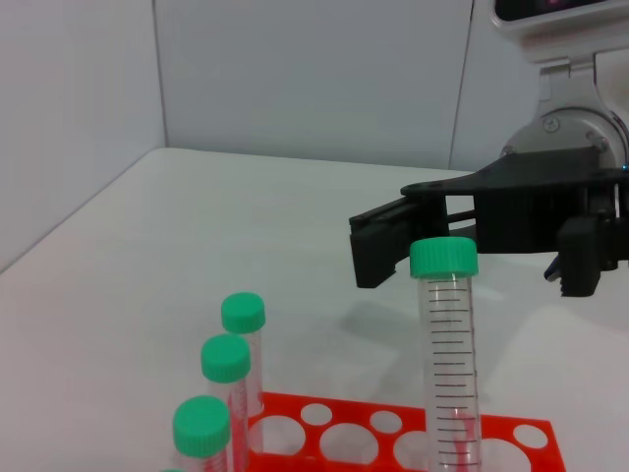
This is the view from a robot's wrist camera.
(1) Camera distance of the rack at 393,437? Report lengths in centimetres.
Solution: Approx. 29.6 centimetres.
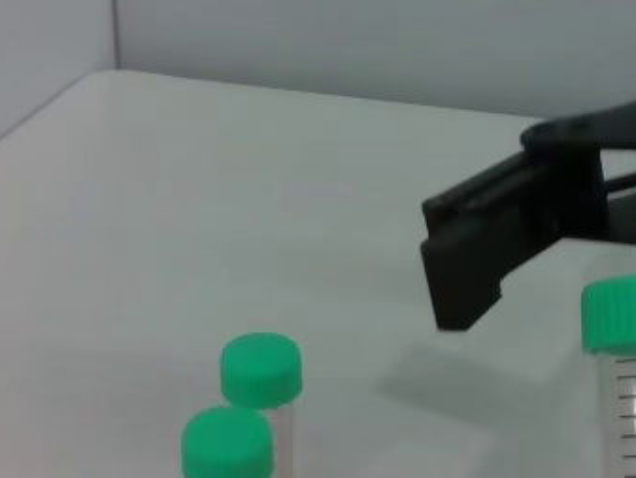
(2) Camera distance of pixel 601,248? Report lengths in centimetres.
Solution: Approx. 60.4 centimetres.
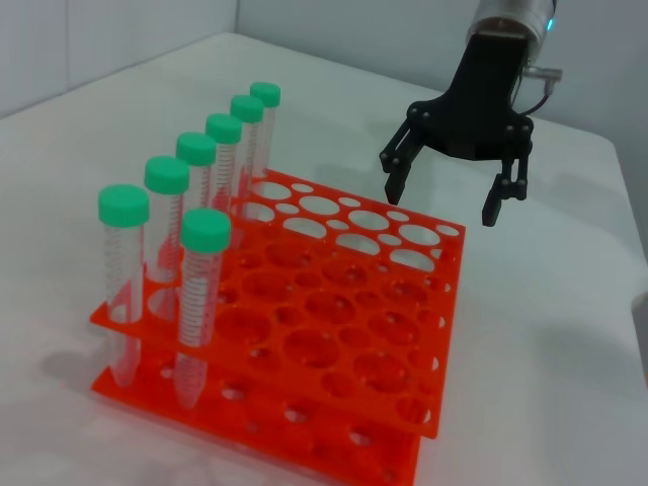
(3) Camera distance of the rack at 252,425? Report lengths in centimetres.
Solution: Approx. 30.8 centimetres.
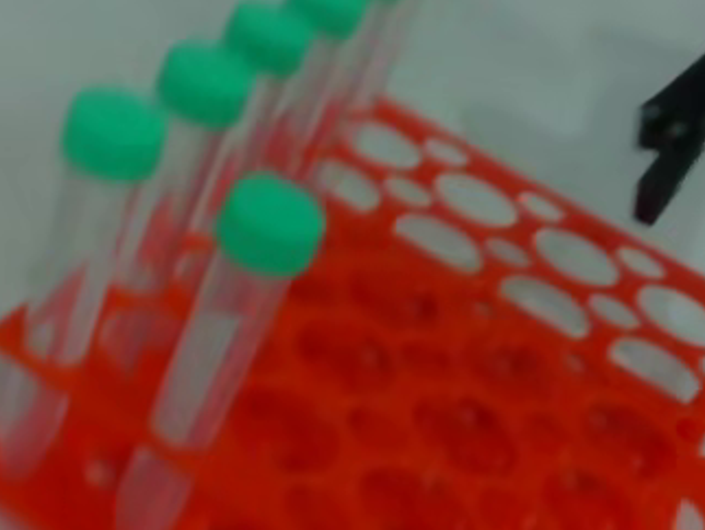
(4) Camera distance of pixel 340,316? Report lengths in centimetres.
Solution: Approx. 35.1 centimetres.
